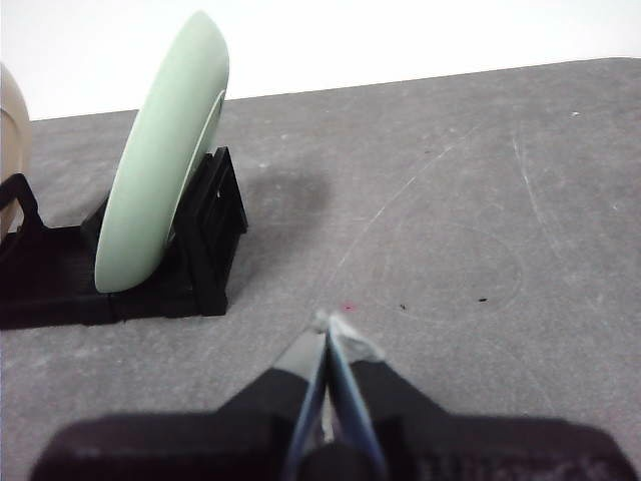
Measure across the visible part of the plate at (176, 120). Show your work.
True span ≈ 17.5 cm
Opposite edges: (104, 292), (216, 28)
Span in the image = sqrt((216 - 104)^2 + (292 - 28)^2) = 287 px
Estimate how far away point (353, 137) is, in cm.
55.3
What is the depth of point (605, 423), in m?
0.219
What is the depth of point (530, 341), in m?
0.265
